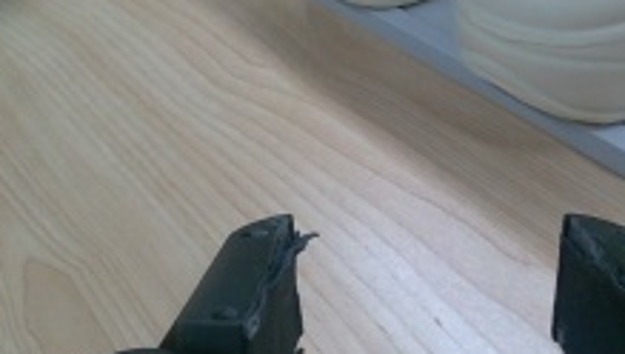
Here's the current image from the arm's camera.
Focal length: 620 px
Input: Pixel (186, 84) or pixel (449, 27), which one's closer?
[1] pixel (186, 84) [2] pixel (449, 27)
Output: [2]
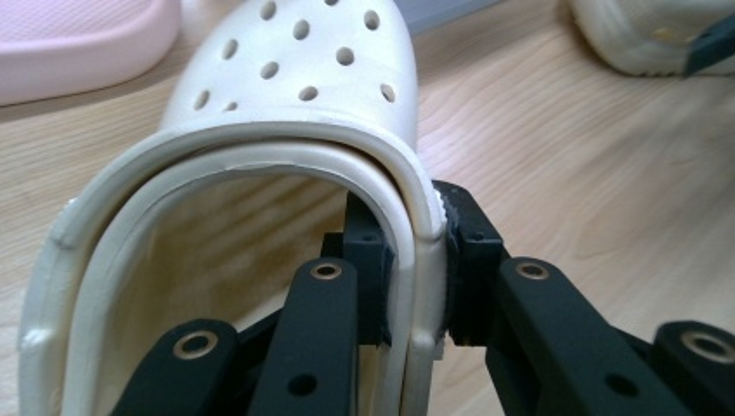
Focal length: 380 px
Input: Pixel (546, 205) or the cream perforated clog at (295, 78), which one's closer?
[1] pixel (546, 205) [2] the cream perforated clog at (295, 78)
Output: [2]
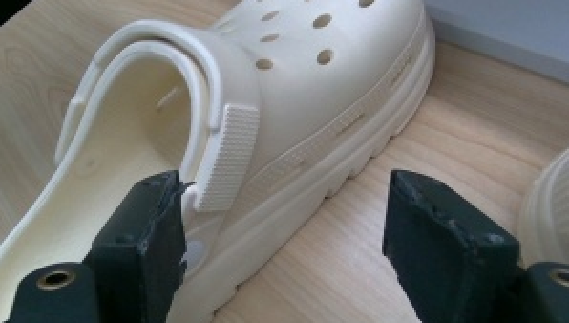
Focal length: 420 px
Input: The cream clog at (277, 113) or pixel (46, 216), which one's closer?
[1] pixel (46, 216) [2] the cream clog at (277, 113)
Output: [2]
